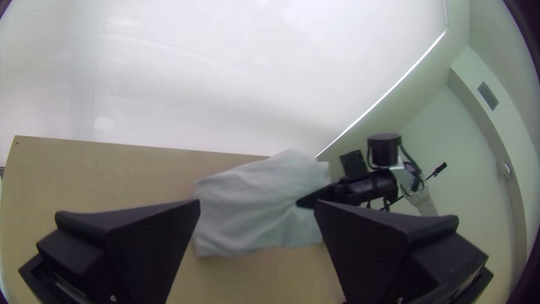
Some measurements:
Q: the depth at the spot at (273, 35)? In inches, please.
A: 18.6 in
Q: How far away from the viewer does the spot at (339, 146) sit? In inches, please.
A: 46.5 in
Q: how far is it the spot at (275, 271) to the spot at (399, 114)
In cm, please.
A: 145.3 cm
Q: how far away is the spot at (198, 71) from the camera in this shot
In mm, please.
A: 488 mm
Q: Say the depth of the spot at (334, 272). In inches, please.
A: 22.8 in
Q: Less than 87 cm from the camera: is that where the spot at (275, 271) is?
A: yes
